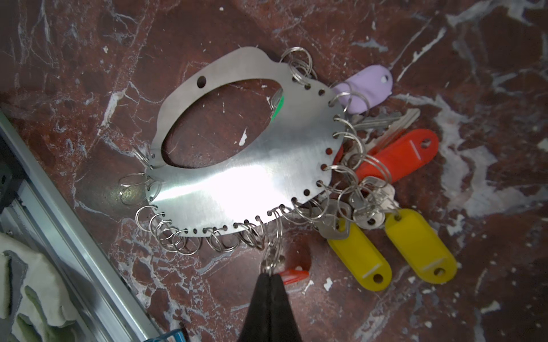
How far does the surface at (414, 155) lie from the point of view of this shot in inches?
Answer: Approximately 4.4 inches.
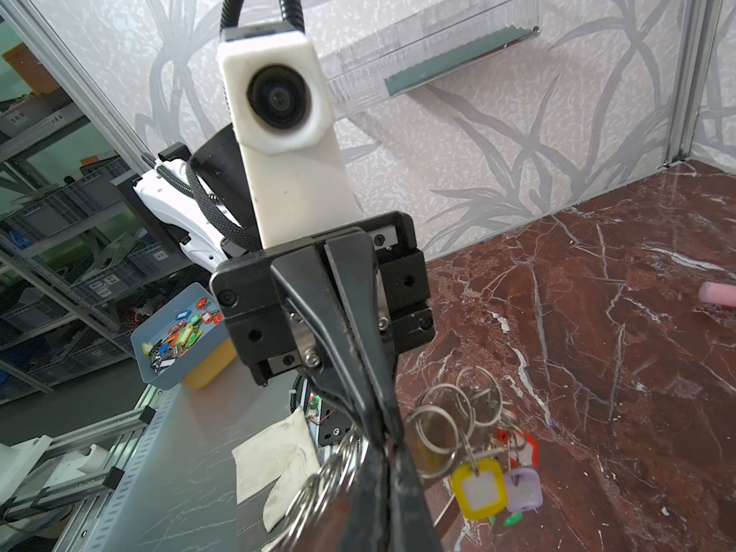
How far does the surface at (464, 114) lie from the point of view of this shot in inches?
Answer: Approximately 24.1 inches.
